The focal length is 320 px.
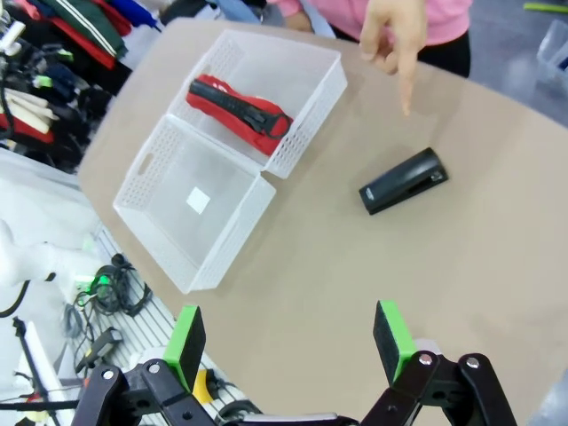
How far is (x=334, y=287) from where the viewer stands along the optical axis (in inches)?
17.08

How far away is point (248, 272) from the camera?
19.74 inches

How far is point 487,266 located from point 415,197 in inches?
5.27

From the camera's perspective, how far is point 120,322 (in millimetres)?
820

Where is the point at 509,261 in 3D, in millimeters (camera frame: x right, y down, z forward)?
(282, 53, 332)

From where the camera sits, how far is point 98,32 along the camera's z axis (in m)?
1.295

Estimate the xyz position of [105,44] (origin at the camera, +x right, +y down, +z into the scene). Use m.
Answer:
(-0.967, -0.939, 1.368)

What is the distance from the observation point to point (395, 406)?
75mm

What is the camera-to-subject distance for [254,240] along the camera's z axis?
20.10 inches

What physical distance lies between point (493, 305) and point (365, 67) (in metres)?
0.411

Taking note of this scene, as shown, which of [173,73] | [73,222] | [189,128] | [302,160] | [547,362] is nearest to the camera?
[547,362]

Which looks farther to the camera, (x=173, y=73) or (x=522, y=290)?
(x=173, y=73)

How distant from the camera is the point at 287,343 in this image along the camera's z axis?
0.446 metres

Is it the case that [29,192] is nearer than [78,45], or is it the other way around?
[78,45]

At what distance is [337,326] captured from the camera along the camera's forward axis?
0.419 meters

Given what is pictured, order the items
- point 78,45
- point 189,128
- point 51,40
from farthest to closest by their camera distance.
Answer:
point 78,45 > point 51,40 > point 189,128

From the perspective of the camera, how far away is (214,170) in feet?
1.908

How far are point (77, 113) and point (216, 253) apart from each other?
3.450 m

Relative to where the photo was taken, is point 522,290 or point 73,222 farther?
point 73,222

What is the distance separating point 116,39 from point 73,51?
259 mm

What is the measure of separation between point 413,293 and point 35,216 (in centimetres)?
204.7

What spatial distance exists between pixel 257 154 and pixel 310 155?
99 millimetres

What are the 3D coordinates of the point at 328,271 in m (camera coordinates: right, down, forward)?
(0.062, 0.072, 0.443)
